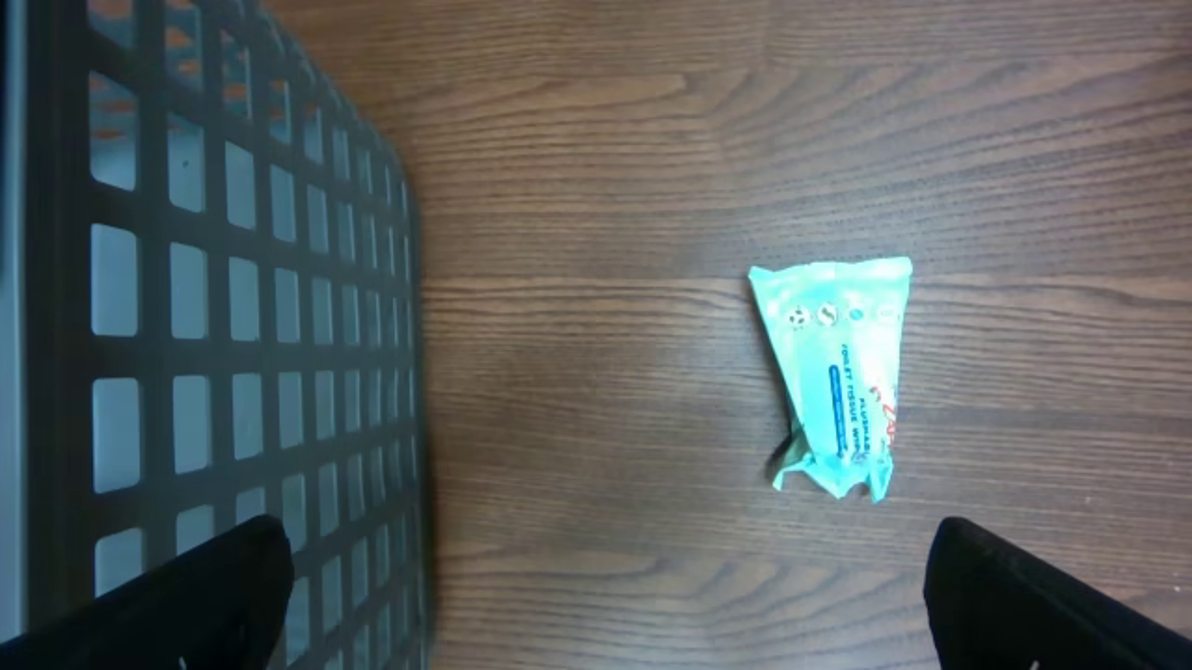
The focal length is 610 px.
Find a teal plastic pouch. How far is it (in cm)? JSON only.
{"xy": [829, 304], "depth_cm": 32.7}
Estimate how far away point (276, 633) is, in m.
0.087
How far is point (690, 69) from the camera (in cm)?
35.8
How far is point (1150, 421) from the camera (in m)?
0.316
